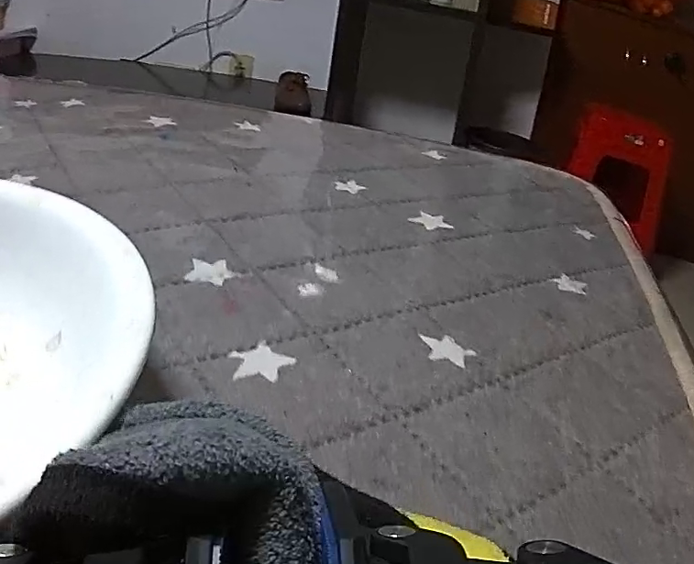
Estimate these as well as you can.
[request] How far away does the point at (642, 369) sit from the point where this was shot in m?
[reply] approx. 0.29 m
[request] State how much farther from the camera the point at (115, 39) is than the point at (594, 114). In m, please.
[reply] approx. 0.43 m
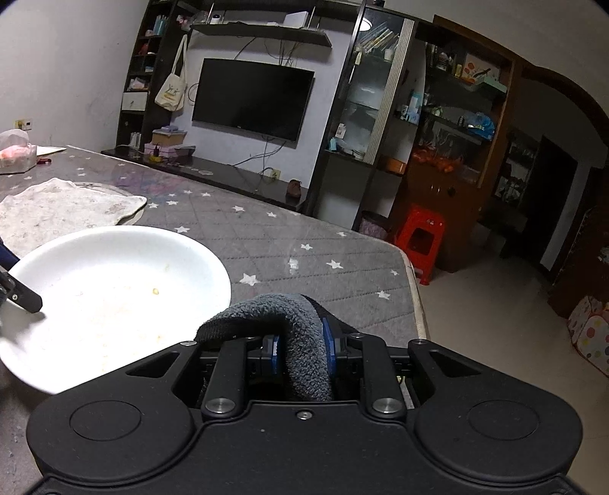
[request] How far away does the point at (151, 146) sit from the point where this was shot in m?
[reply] approx. 2.17 m
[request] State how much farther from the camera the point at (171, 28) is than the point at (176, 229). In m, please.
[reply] approx. 1.36 m
